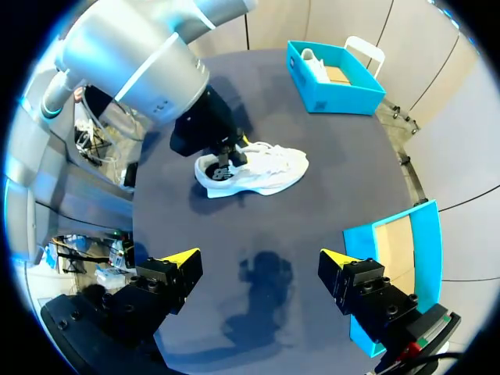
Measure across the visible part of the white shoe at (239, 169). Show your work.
Actual size ~ 27.3 cm
Endpoints: (195, 172), (308, 166)
Size in the image = sqrt((308 - 195)**2 + (172 - 166)**2) = 113 px
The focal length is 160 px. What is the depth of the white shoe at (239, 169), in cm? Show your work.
Distance from the camera = focal length * actual size / size in the image = 160 * 27.3 / 113 = 38.7 cm
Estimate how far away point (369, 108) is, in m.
0.478
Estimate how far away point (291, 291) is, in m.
0.364
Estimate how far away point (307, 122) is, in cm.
50.8
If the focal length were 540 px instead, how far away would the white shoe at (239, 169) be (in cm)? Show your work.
Distance from the camera = focal length * actual size / size in the image = 540 * 27.3 / 113 = 130.5 cm
